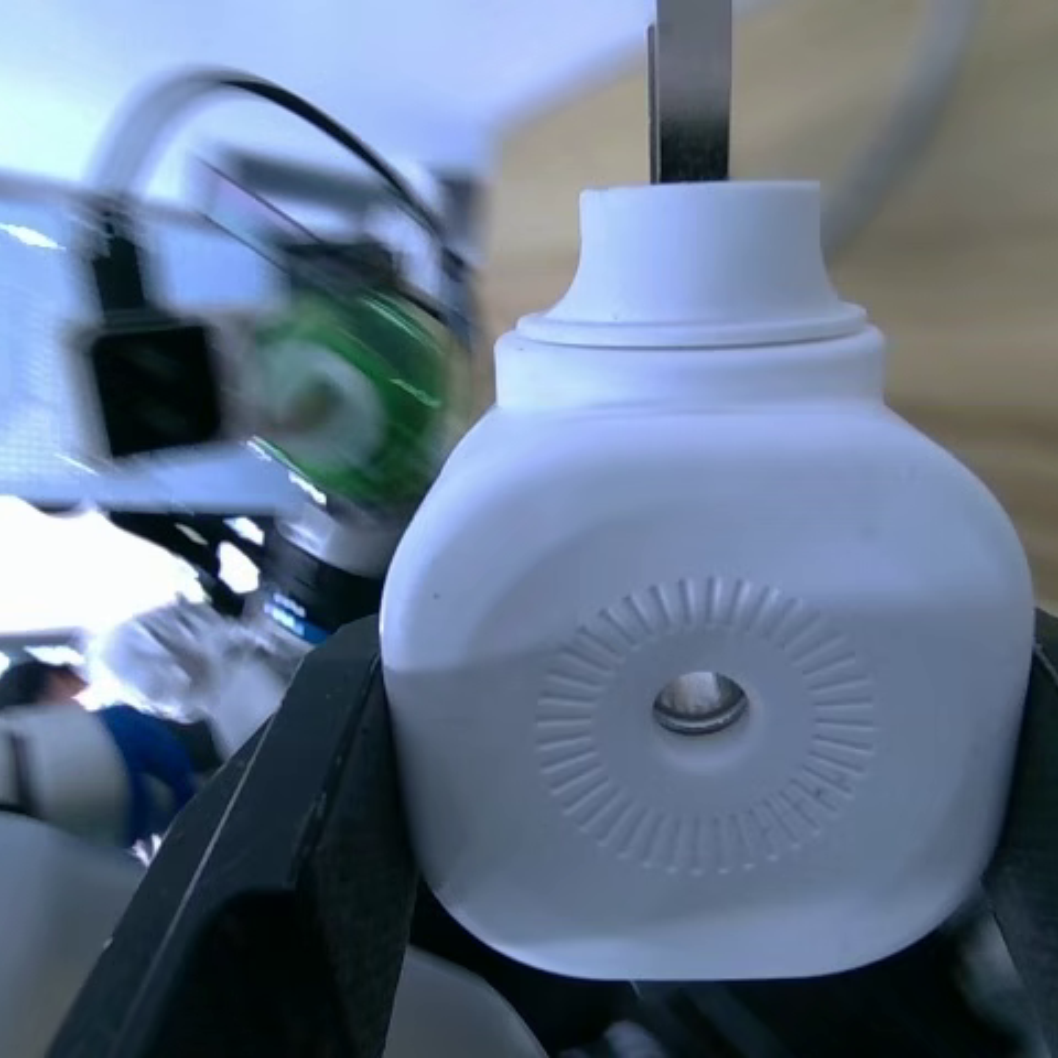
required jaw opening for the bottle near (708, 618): 0.055 meters
